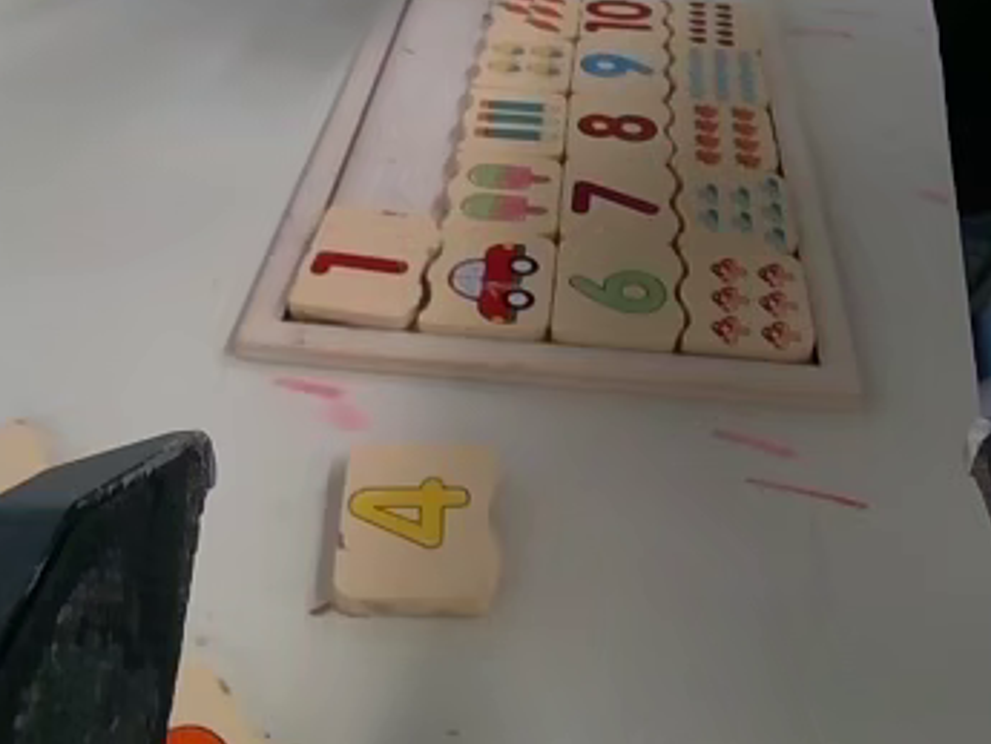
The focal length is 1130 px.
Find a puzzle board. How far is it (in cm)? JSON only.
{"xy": [403, 145], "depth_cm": 30.2}
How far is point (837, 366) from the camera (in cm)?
23.8
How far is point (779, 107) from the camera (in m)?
0.325
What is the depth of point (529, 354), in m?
0.236
